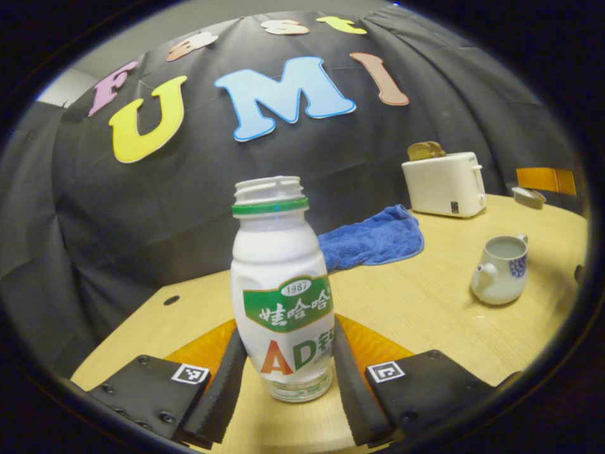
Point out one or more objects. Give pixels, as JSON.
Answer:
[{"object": "water bottle", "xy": [282, 296]}, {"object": "teapot", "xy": [501, 272]}]

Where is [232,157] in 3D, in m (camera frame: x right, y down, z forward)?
(-0.191, -0.221, 0.504)

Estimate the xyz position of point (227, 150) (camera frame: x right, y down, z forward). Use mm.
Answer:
(-204, -245, 498)

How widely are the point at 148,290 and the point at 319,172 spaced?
30.84 inches

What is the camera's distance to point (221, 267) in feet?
1.921

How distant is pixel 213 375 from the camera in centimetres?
6.0

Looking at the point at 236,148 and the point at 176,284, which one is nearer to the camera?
the point at 236,148

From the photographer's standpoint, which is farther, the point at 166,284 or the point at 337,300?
the point at 166,284

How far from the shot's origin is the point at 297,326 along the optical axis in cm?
8.5

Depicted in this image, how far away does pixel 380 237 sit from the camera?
16.83 inches

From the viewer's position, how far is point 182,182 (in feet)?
1.648

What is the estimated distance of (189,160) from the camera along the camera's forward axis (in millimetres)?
490

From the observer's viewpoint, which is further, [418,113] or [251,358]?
[418,113]

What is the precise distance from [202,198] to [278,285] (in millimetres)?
534

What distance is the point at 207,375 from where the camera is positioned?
56mm

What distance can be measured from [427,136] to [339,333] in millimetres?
764

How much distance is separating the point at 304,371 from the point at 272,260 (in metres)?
0.084

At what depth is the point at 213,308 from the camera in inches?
15.22
